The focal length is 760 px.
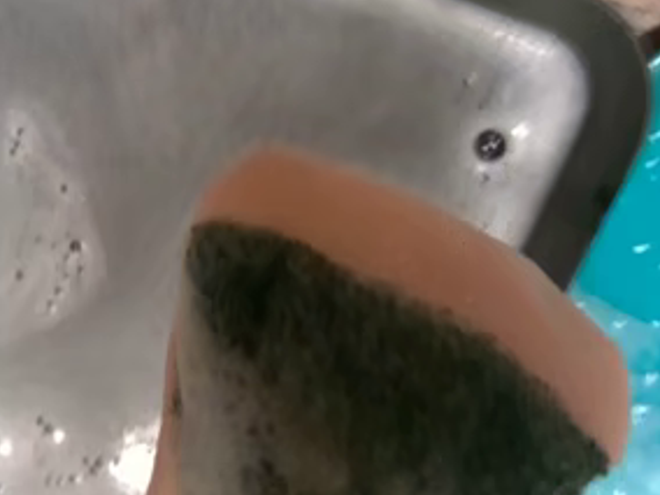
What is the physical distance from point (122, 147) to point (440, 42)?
0.09m

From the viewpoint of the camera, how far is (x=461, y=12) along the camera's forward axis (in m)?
0.20

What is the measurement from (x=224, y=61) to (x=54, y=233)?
0.07 metres

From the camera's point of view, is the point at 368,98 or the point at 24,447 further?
the point at 24,447

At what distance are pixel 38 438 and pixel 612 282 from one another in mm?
181

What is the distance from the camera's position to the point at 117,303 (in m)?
0.22

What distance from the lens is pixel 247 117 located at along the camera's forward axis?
20.7 centimetres

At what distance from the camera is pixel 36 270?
22.2cm

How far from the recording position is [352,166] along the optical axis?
0.21m

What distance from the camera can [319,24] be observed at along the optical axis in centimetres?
20.0

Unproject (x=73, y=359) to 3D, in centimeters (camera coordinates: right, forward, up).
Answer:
(-8.0, 22.8, -3.5)

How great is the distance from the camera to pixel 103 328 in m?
0.23

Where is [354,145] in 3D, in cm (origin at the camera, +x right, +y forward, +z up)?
(0.6, 20.6, 2.7)

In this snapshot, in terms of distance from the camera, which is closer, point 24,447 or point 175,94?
point 175,94

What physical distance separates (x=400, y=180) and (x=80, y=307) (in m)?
0.10

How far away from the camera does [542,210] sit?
0.20 metres

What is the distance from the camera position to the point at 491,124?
0.20m

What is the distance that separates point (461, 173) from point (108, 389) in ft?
0.41

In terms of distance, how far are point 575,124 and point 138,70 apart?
0.380 feet

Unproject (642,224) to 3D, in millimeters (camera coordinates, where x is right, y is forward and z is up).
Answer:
(84, 209, 6)
